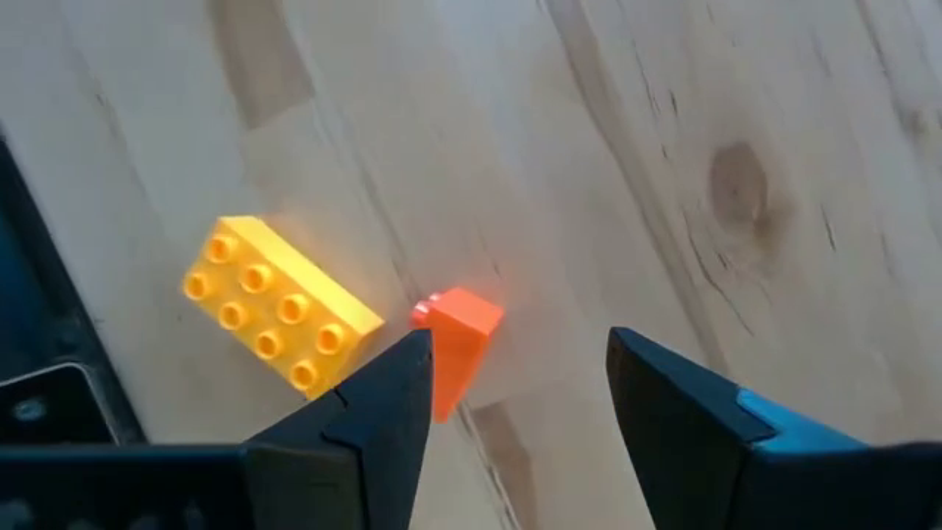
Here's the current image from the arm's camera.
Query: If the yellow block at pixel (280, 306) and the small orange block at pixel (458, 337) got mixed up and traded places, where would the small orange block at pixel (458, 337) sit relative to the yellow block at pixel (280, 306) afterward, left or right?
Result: left
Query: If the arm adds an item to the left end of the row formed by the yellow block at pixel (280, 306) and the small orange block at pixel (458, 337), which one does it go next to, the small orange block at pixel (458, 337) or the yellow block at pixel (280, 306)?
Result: the yellow block
